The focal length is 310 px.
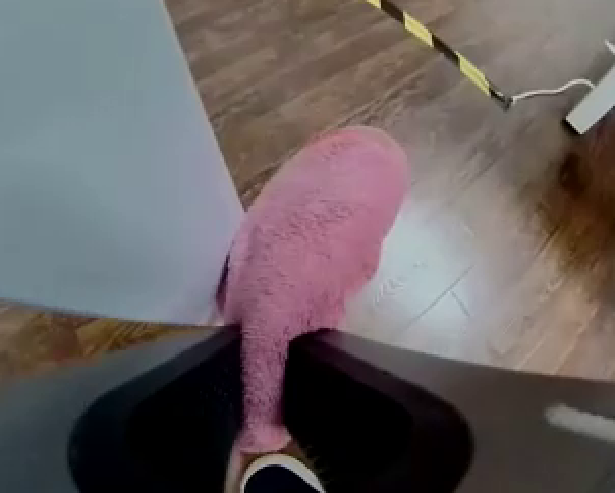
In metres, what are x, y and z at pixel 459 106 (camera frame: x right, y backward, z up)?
(0.315, -0.563, 0.265)

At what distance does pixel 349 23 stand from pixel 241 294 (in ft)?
2.445

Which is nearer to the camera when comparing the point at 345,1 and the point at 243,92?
the point at 243,92

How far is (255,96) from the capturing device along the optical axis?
0.548 meters

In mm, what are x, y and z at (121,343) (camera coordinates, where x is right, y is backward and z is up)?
(-280, -430, -162)

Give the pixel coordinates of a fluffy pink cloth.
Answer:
[314,247]

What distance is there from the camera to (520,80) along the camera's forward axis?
591 millimetres

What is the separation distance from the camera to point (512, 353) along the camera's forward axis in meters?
0.463

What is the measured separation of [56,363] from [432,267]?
2.048 feet

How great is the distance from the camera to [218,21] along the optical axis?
1.973ft

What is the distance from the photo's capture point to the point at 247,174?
50.9cm

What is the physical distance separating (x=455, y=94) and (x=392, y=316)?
1.496 feet

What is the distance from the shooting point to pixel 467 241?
50.0 centimetres

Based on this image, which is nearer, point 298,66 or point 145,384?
point 145,384

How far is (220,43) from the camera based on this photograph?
582mm

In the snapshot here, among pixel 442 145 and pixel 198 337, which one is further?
pixel 442 145

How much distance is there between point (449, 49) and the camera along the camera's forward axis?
1.974 feet

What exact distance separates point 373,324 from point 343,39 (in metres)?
0.585
